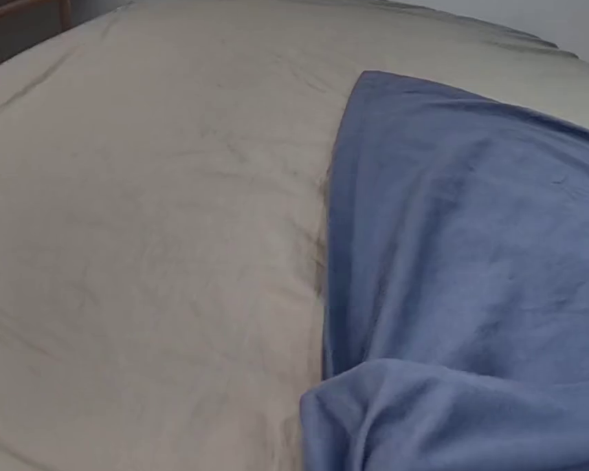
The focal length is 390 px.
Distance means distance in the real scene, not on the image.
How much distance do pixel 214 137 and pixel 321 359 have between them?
20.9cm

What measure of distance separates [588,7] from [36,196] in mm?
1698

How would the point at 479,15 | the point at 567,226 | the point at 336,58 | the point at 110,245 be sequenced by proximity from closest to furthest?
the point at 110,245 → the point at 567,226 → the point at 336,58 → the point at 479,15

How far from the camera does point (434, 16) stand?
101.1 cm

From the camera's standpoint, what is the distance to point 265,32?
0.61m

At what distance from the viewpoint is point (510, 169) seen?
29.0cm

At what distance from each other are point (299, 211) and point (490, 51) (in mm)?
740

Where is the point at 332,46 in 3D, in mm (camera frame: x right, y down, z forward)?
(50, -292, 561)

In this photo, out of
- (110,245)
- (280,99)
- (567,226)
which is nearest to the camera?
(110,245)

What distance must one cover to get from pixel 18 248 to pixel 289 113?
0.792 ft

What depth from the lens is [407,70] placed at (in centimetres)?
49.1

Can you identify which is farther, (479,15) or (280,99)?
(479,15)

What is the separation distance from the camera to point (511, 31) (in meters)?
1.09

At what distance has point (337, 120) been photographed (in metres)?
0.34

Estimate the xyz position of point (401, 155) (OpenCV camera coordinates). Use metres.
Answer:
(0.080, -0.063, 0.288)

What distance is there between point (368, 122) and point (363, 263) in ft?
0.56

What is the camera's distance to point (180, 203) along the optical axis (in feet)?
0.78

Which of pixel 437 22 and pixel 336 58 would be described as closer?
pixel 336 58

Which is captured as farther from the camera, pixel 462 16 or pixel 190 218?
pixel 462 16

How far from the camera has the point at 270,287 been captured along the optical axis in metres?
0.19

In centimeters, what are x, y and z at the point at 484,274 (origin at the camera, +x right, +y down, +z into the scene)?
(10.8, 2.0, 20.4)

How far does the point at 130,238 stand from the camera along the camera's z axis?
0.21m

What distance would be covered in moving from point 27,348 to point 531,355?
9.80 inches
